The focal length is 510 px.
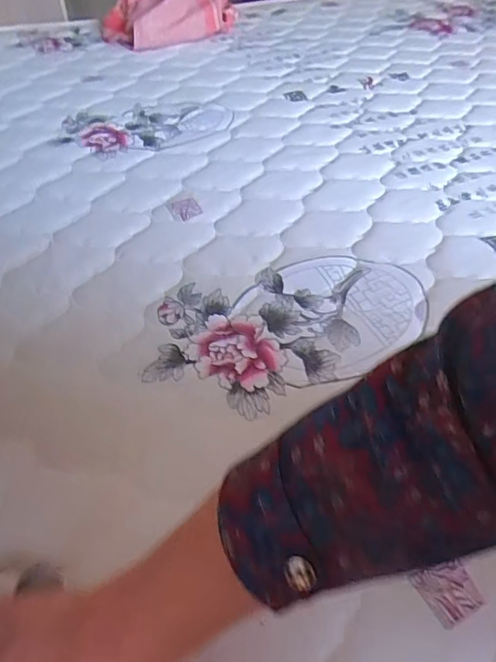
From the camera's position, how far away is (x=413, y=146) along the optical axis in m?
0.968

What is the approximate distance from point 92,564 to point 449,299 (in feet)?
1.659

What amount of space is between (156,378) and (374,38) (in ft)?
4.513

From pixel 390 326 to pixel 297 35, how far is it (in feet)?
3.785

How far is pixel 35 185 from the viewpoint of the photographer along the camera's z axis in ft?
2.856

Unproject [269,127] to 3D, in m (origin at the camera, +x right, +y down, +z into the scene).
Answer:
(0.043, -0.400, 1.014)

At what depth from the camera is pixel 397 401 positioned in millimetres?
230

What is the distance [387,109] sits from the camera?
109.9 cm

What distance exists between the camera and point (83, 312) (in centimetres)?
62.8

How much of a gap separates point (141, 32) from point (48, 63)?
0.245 m

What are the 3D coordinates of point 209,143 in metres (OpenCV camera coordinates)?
(-0.071, -0.347, 0.957)

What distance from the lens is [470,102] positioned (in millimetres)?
1171

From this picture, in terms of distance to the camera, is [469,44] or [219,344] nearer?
[219,344]

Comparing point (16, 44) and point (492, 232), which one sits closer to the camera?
point (492, 232)

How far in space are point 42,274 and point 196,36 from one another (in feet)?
3.046

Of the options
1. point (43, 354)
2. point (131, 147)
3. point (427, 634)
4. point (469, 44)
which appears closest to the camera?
point (427, 634)

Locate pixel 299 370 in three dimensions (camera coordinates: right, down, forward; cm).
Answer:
(5.7, 4.4, 56.2)

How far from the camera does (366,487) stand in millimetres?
232

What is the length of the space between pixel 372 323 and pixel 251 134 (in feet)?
1.723

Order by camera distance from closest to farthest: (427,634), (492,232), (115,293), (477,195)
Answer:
1. (427,634)
2. (115,293)
3. (492,232)
4. (477,195)

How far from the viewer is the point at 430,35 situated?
5.062 ft

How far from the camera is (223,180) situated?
86.3 cm

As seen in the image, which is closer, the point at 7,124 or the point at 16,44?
the point at 7,124
